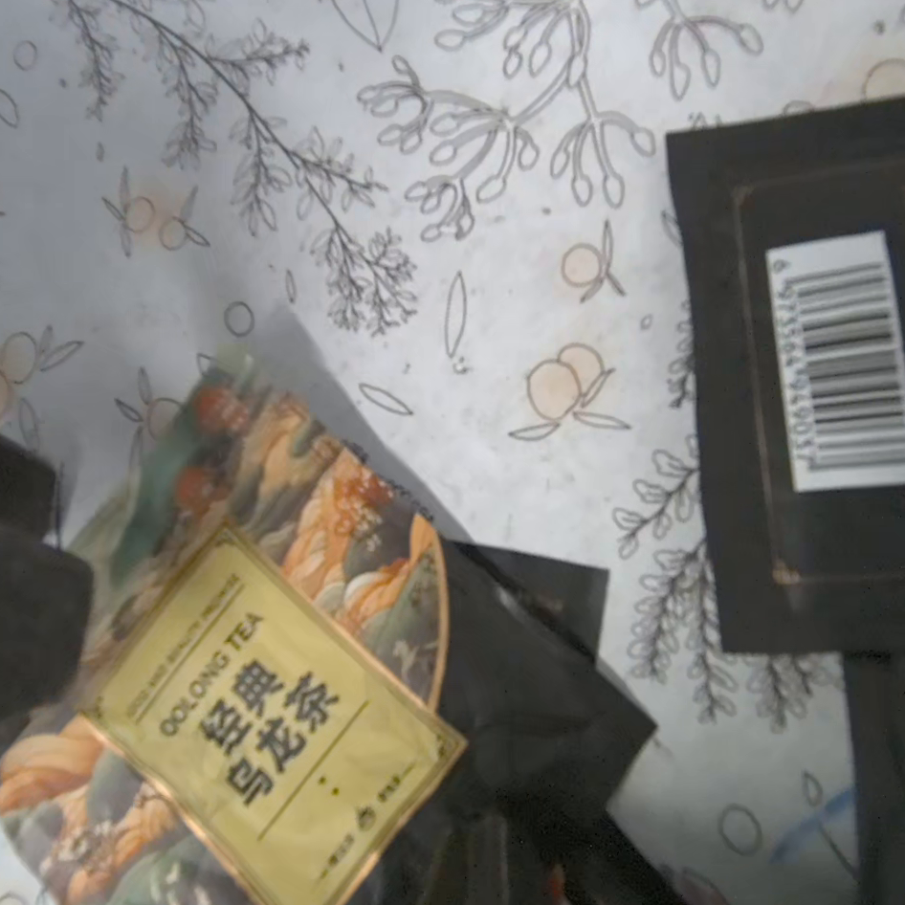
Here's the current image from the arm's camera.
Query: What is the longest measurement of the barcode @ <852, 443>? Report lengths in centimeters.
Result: Approximately 4 cm.
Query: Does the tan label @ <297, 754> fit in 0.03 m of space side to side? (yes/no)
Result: no
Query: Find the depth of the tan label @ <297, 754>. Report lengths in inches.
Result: About 4 in.
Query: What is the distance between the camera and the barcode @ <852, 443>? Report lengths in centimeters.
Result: I'd estimate 9 cm.
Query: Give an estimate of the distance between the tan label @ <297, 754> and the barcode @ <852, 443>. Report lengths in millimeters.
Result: approx 92 mm
